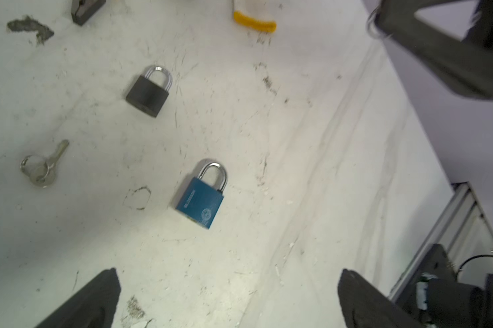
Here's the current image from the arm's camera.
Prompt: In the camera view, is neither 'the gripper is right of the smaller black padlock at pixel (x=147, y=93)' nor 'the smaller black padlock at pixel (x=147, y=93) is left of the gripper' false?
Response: Yes.

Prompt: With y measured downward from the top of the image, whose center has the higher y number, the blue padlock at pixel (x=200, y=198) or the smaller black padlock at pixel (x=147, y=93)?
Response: The blue padlock.

